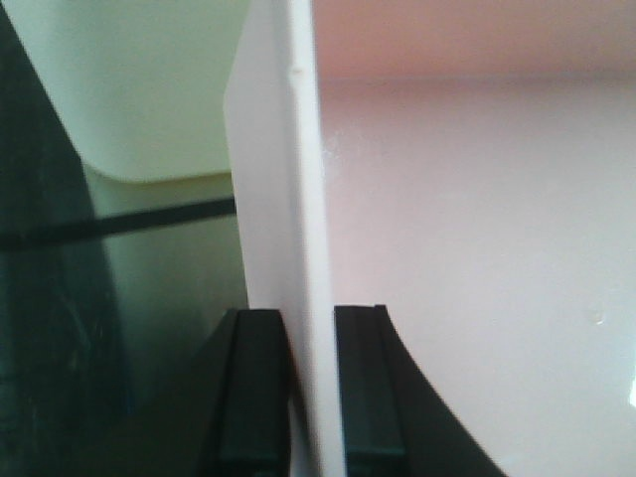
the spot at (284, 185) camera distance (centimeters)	9.5
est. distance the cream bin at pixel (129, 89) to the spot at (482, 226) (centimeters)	20.0
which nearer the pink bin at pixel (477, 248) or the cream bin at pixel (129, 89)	pink bin
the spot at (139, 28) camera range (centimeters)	24.3
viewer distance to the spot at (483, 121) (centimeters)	22.5
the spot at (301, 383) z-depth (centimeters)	8.4
